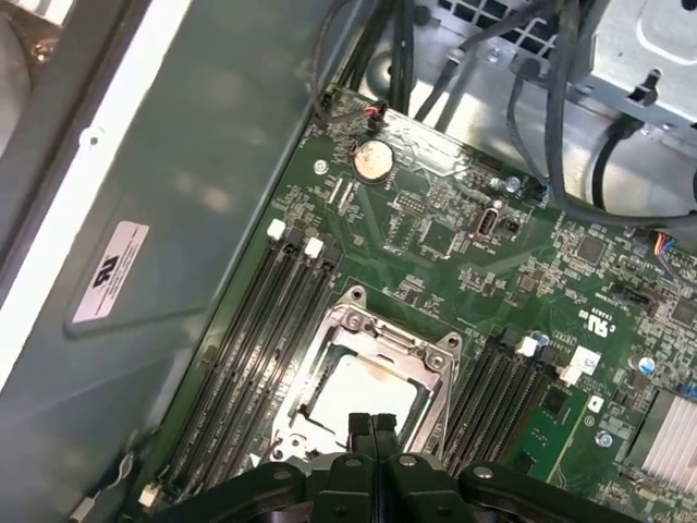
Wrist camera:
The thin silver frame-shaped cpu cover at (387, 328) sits 220 mm from the camera.
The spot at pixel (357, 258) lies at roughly 227 mm from the camera.
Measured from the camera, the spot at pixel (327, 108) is 228 mm away.
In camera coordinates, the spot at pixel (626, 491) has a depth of 221 mm.
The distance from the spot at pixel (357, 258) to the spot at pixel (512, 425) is 117 mm.
